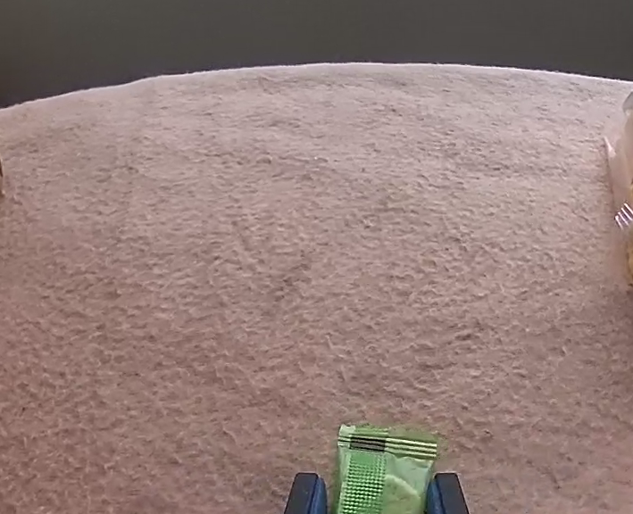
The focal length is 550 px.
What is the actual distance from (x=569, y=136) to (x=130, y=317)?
0.203 m

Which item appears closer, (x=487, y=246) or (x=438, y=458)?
(x=438, y=458)

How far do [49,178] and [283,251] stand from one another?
0.105 m

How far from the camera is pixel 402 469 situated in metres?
0.116

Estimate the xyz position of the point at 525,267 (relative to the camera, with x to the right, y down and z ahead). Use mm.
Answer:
(68, 2, 172)

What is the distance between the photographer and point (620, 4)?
0.671 metres

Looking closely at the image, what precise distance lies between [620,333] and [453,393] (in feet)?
0.210

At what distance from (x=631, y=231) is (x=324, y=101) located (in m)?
0.139

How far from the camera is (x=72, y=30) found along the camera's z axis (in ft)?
1.947

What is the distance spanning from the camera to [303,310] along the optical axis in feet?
0.512

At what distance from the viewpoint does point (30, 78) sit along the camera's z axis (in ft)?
2.032

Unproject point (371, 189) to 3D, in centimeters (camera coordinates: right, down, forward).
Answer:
(1.9, -2.4, 19.5)

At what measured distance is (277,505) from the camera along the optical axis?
115 millimetres

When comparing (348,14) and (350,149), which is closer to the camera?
(350,149)

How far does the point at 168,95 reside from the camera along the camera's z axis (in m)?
0.239

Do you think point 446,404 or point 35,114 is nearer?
point 446,404

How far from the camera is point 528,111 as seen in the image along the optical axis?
24.7 centimetres

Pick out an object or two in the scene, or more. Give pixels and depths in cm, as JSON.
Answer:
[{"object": "small green snack packet", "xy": [384, 462], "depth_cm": 11.7}, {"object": "pink table cloth", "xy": [253, 255], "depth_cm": 17.0}]
